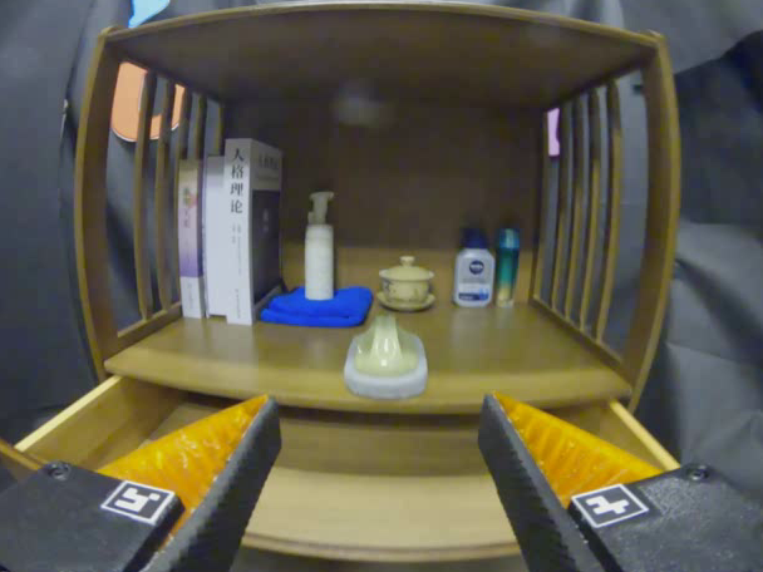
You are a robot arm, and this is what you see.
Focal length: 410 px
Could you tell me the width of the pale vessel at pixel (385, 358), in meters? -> To grasp the pale vessel at pixel (385, 358), the gripper must open about 0.072 meters.
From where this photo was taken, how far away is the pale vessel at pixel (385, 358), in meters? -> The range from the camera to the pale vessel at pixel (385, 358) is 0.332 meters.
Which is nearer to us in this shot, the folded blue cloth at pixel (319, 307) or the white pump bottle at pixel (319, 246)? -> From the camera's viewpoint, the closer of the folded blue cloth at pixel (319, 307) and the white pump bottle at pixel (319, 246) is the folded blue cloth.
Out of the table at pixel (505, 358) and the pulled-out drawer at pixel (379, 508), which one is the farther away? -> Checking the table at pixel (505, 358) against the pulled-out drawer at pixel (379, 508), the farther from the camera turns out to be the table.
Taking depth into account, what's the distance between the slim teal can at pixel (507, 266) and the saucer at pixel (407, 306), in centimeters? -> The distance of the slim teal can at pixel (507, 266) from the saucer at pixel (407, 306) is about 18.1 centimeters.
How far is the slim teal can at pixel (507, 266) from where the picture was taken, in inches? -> The range from the camera to the slim teal can at pixel (507, 266) is 24.8 inches.
